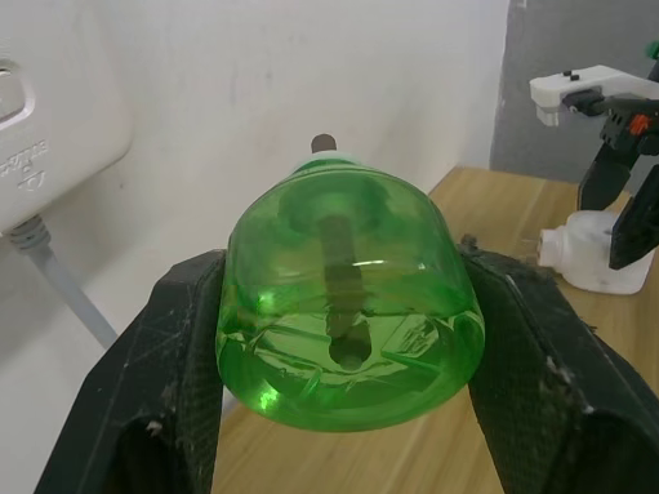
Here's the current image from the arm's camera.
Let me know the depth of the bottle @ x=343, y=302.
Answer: The depth is 73 mm.
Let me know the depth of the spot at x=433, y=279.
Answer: The depth is 75 mm.
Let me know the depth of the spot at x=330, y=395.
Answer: The depth is 80 mm.
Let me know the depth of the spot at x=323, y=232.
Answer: The depth is 80 mm.
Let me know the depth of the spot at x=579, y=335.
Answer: The depth is 68 mm.
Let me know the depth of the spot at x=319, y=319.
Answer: The depth is 74 mm.
